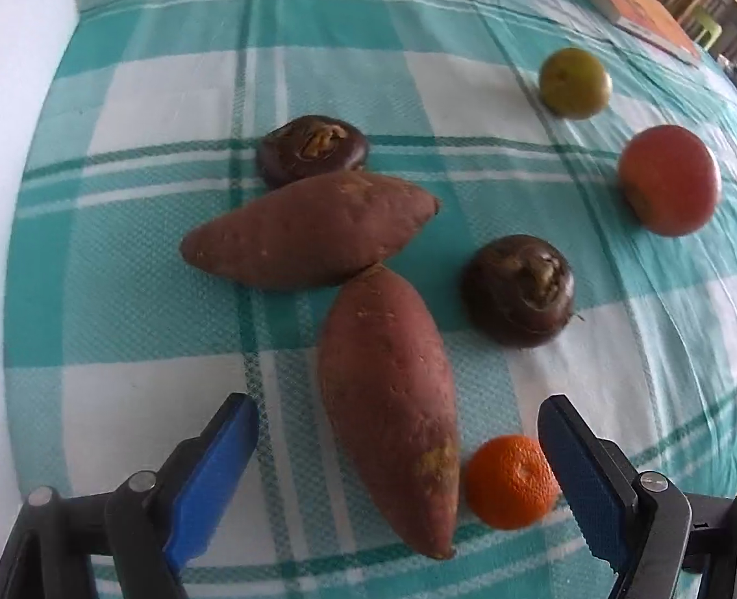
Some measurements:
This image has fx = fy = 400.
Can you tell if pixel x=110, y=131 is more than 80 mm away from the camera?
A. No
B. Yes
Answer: B.
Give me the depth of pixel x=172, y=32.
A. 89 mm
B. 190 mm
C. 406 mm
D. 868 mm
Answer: B.
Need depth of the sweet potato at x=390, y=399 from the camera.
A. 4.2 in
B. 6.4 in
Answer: A.
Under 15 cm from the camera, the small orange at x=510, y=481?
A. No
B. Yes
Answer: B.
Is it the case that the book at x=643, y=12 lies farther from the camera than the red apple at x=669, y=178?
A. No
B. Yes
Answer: B.
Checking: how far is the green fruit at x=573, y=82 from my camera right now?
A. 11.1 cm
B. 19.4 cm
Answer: B.
